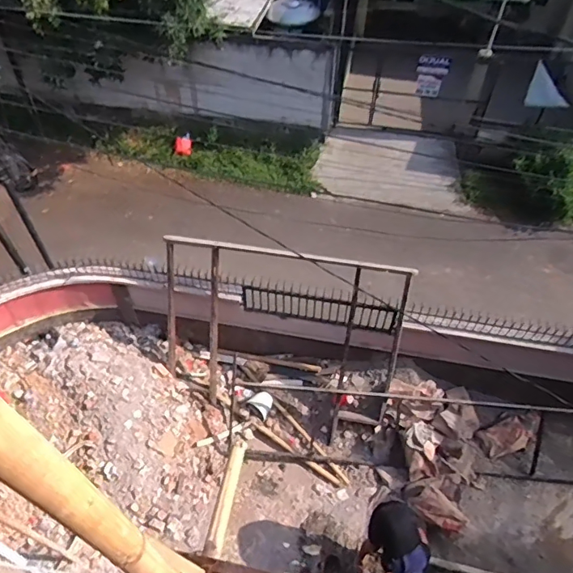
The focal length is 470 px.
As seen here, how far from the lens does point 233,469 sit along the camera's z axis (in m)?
1.72

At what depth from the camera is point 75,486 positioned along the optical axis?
0.57 meters

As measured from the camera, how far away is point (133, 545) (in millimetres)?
728

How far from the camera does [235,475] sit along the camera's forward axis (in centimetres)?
169.8

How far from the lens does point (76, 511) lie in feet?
1.91

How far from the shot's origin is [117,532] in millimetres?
681
